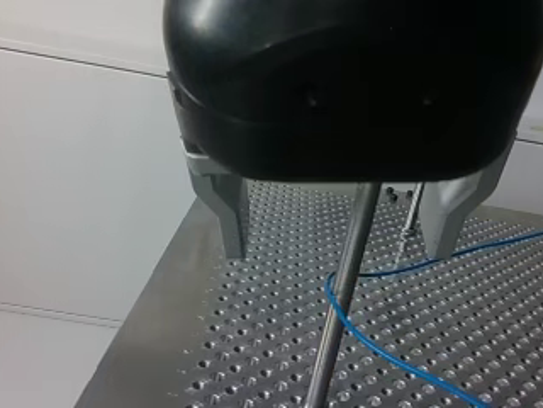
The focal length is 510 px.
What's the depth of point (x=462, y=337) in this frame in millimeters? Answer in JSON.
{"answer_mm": 407}
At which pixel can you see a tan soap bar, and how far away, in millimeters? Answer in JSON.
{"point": null, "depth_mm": null}
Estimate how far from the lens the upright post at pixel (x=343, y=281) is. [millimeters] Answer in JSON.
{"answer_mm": 265}
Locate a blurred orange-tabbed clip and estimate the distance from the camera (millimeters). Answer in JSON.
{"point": null, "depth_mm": null}
